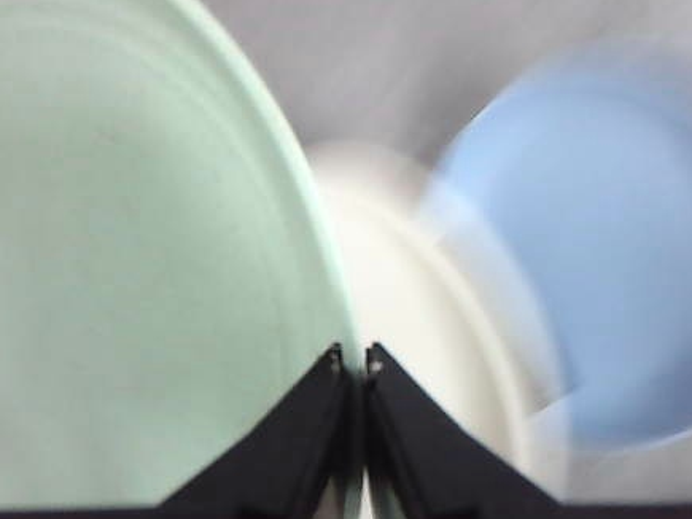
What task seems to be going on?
Picking up or handling dishes
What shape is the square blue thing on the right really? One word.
Round
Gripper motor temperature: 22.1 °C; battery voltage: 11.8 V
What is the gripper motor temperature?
22.1 °C
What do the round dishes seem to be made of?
Probably plastic
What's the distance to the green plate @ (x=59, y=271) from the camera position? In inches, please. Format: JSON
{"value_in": 6.9}
